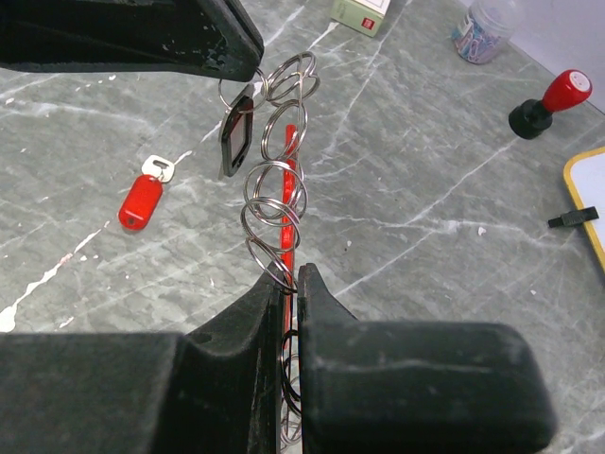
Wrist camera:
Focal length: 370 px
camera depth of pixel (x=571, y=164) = 38.3cm
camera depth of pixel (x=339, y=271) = 32.4cm
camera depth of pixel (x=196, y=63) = 12.4cm
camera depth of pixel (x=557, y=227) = 38.5cm
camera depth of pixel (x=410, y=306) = 32.8cm
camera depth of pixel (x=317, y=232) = 33.1cm
